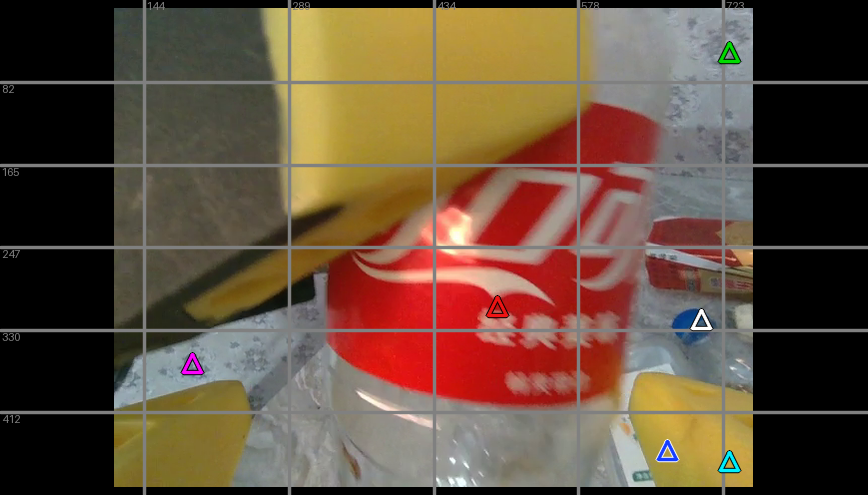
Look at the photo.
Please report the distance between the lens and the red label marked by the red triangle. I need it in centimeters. 5.2 centimetres
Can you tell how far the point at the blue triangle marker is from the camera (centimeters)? 8.0 centimetres
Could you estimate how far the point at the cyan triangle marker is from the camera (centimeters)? 6.4 centimetres
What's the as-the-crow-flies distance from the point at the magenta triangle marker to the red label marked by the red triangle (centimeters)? 67.2 centimetres
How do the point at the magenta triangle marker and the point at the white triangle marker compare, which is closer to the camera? the point at the white triangle marker
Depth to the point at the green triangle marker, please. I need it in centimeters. 40.8 centimetres
